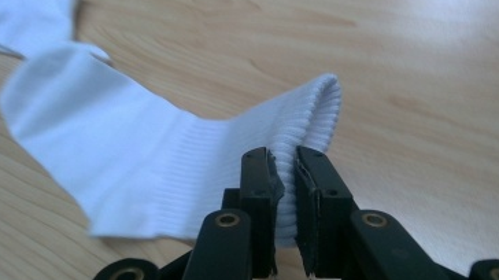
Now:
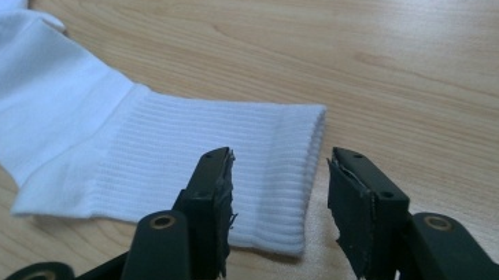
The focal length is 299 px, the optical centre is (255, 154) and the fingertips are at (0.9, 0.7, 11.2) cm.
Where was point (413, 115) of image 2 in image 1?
[444, 163]
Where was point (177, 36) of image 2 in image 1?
[217, 69]
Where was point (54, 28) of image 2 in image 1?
[100, 60]
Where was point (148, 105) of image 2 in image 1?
[195, 131]
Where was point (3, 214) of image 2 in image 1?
[62, 241]
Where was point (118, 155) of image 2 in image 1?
[173, 179]
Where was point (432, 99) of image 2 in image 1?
[462, 147]
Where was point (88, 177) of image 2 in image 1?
[149, 201]
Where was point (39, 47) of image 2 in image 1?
[88, 78]
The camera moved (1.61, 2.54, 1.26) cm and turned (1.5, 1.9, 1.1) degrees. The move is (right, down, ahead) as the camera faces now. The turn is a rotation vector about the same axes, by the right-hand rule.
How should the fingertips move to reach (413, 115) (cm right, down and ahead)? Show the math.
Match in image 1: (444, 163)
Lens distortion: small
Corrected for the turn = (444, 163) rotated by (-1.5, -1.9, -1.1) degrees = (431, 167)
Disparity in y = 167 - 115 = 52 px
Pixels from centre = 167 - 154 = 13 px
Depth = (focal length * move down - pixels from centre * move ahead) / disparity = (299 * 2.54 - 13 * 1.26) / 52 = (759.46 - 16.38) / 52 = 743.08 / 52 = 14.3 cm
Right of the camera = (x - centre x) * depth / focal length = (413 - 255) * 14.3 / 299 = 7.6 cm
Down from the camera = (y - centre y) * depth / focal length = (115 - 154) * 14.3 / 299 = -1.9 cm
From the fingertips = (right, down, depth) - fingertips = (7.6, -1.9, 14.3) - (0.9, 0.7, 11.2) = (6.7, -2.6, 3.1) cm
Between the fingers? no
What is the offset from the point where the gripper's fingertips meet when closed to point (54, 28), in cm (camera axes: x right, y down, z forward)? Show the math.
Match in image 1: (100, 60)
Lens distortion: small
Corrected for the turn = (100, 60) rotated by (-1.5, -1.9, -1.1) degrees = (87, 70)
Disparity in y = 70 - 28 = 42 px
Pixels from centre = 70 - 154 = -84 px
Depth = (focal length * move down - pixels from centre * move ahead) / disparity = (299 * 2.54 - (-84) * 1.26) / 42 = (759.46 - (-105.84)) / 42 = 865.3 / 42 = 20.6 cm
Right of the camera ~ -14.1 cm
Down from the camera ~ -8.8 cm
From the fingertips = (right, down, depth) - fingertips = (-14.1, -8.8, 20.6) - (0.9, 0.7, 11.2) = (-15.0, -9.5, 9.4) cm
Between the fingers? no
